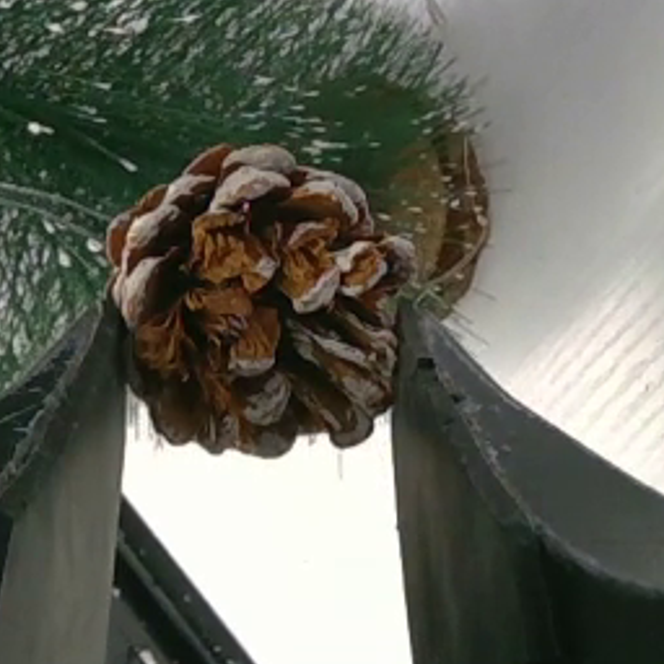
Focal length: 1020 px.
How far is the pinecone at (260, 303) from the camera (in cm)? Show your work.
Real size ≈ 4.1 cm
Edges: (260, 146), (260, 455)
Apparent size = 455 - 146 = 309 px
Depth = focal length · real size / apparent size = 1020 · 4.1 / 309 = 13.5 cm
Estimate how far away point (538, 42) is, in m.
0.32
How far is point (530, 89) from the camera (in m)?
0.32
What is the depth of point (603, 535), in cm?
7.3
